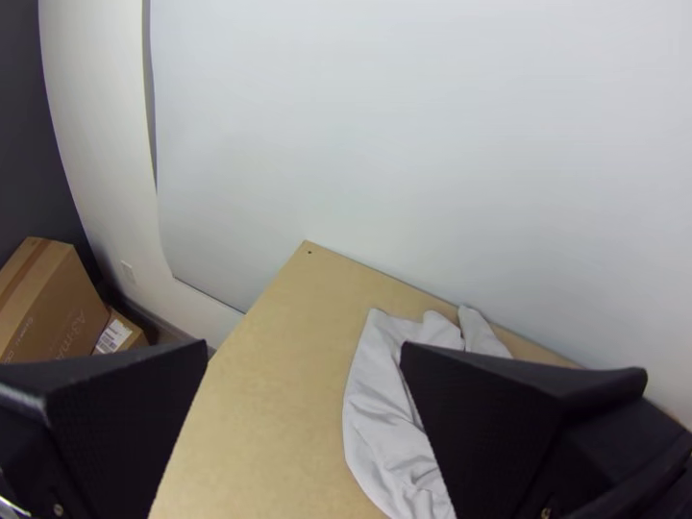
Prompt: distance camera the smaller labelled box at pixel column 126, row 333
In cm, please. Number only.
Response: 105.4

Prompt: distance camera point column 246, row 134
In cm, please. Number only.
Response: 54.1

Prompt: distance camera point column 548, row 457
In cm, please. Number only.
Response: 4.2

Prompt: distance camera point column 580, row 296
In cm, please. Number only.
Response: 50.6

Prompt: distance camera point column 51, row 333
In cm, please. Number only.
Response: 70.1

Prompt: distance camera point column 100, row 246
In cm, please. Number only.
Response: 108.6

